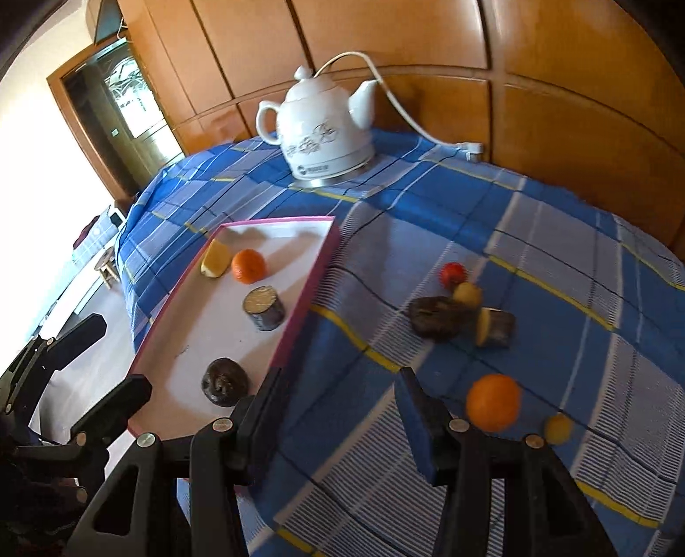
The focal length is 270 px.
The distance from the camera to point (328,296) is 247 millimetres.
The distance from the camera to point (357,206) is 333 millimetres.
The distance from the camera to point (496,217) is 288 millimetres.
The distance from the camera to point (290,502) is 140 millimetres.
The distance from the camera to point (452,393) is 180 millimetres.
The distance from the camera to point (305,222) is 317 millimetres.
